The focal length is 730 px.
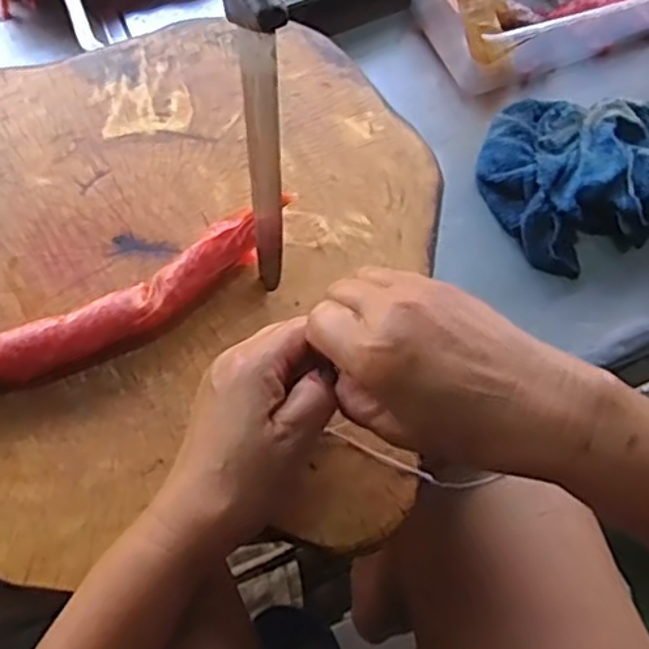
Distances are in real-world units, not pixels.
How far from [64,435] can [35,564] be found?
0.067 m

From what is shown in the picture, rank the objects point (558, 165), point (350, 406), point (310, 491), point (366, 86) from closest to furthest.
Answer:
point (350, 406), point (310, 491), point (366, 86), point (558, 165)

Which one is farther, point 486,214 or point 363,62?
point 363,62

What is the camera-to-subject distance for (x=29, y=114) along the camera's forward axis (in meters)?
0.503

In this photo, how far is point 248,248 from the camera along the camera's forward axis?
458 millimetres

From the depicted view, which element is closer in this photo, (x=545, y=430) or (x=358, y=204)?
(x=545, y=430)

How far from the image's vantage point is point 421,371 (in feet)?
1.075

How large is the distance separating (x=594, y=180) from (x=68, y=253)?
0.400 meters

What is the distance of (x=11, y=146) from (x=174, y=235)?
139 mm

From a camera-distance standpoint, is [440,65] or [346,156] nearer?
[346,156]

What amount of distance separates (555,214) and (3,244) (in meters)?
0.409

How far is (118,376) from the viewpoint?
0.438 metres

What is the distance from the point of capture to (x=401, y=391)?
33.2 centimetres

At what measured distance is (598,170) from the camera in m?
0.582

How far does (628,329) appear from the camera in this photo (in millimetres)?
579

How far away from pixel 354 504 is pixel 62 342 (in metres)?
0.188

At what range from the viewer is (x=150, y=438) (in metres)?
0.428

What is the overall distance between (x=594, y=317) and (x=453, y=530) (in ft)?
0.638

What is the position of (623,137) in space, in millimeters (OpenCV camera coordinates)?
(247, -156, 604)

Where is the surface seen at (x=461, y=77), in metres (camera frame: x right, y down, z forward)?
(0.123, -0.222, 0.639)

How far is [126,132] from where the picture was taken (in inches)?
19.85

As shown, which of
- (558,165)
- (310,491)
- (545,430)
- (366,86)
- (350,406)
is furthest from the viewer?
(558,165)

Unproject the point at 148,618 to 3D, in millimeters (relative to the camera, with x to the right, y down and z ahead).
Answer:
(-79, 128, 346)
